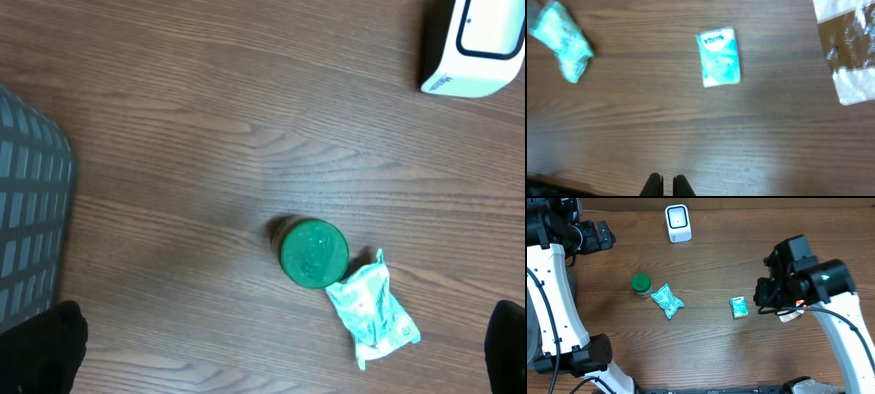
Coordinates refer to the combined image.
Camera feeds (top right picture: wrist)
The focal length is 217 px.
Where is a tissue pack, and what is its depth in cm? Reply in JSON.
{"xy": [719, 57], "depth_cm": 29.0}
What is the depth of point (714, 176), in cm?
36.3
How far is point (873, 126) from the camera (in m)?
0.274
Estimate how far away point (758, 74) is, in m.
0.306
